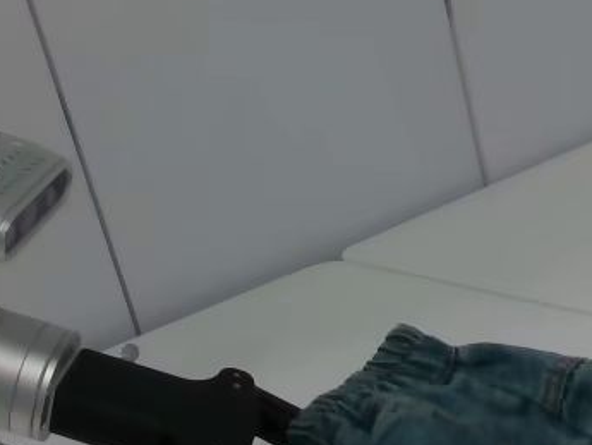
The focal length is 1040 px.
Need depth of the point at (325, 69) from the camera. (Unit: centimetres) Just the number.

97.7

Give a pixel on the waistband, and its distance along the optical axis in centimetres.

(398, 359), 56.8 cm

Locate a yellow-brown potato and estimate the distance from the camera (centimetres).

Can't see any yellow-brown potato.

